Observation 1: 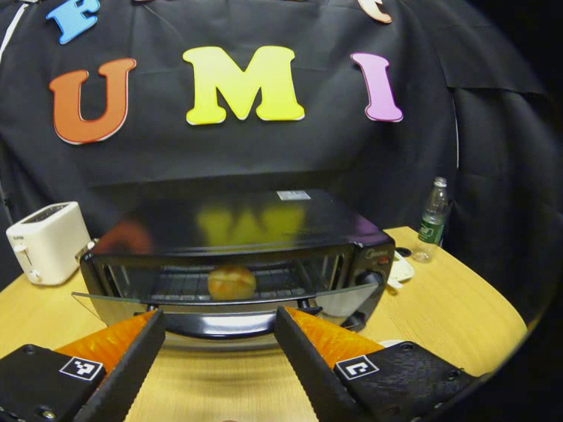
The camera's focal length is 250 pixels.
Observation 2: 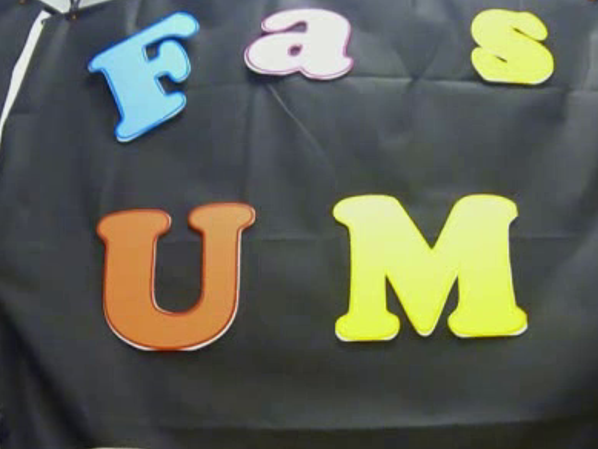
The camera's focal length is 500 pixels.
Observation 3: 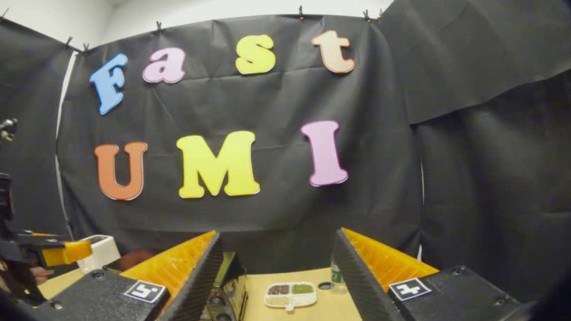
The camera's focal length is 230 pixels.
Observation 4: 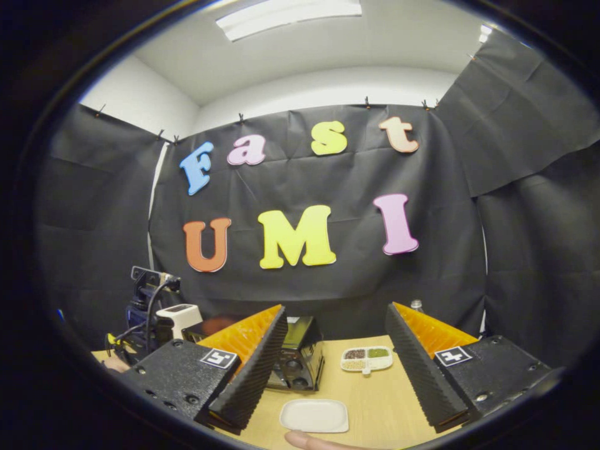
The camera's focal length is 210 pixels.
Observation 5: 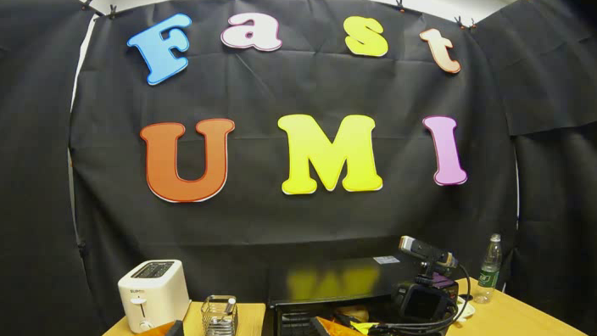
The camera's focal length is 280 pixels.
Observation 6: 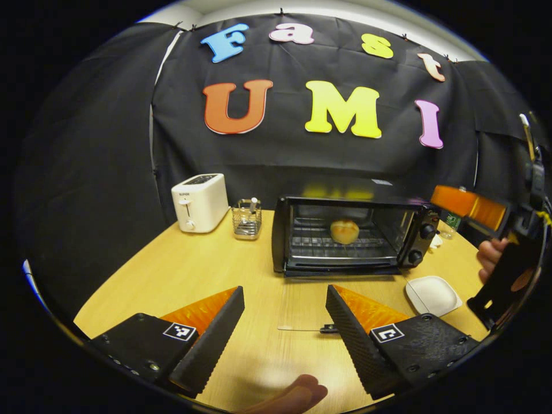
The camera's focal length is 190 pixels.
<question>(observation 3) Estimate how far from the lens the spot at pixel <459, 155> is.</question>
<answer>26 in</answer>
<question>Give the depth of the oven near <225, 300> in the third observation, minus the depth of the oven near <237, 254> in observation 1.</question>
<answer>8 in</answer>
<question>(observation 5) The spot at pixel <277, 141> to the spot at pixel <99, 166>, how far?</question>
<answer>23 in</answer>
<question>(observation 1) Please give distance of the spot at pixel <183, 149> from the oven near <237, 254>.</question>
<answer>19 in</answer>
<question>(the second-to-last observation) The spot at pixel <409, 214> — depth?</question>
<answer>33 in</answer>
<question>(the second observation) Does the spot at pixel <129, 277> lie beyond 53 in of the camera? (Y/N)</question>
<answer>N</answer>
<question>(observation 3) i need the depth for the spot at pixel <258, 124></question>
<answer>38 in</answer>
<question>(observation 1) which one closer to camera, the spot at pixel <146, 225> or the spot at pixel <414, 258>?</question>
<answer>the spot at pixel <146, 225></answer>
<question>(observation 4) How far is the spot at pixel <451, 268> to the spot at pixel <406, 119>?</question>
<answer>40 in</answer>
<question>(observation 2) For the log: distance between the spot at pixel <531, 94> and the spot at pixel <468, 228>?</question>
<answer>14 in</answer>
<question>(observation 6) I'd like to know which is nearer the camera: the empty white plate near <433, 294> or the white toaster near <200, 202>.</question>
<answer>the empty white plate</answer>
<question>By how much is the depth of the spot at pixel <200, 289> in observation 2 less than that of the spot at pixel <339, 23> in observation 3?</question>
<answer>9 in</answer>
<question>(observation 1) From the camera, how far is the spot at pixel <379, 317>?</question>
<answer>13 in</answer>
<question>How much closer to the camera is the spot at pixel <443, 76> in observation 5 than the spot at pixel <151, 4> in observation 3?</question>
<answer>21 in</answer>
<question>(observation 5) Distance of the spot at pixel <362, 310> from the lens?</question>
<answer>13 in</answer>
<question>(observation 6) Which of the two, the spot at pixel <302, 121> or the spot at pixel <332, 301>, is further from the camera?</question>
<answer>the spot at pixel <302, 121></answer>
